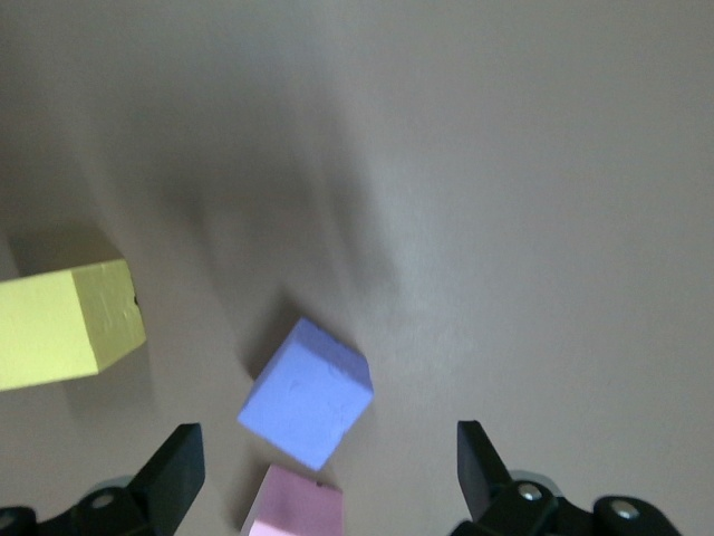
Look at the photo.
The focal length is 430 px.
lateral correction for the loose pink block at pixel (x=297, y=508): left
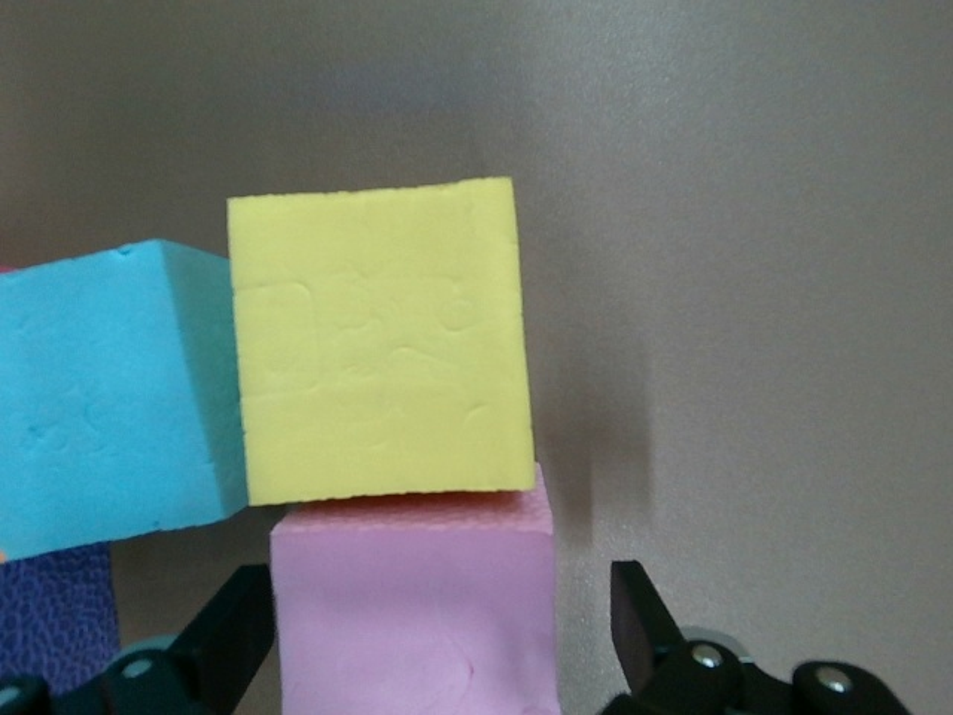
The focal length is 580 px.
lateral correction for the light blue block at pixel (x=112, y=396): left
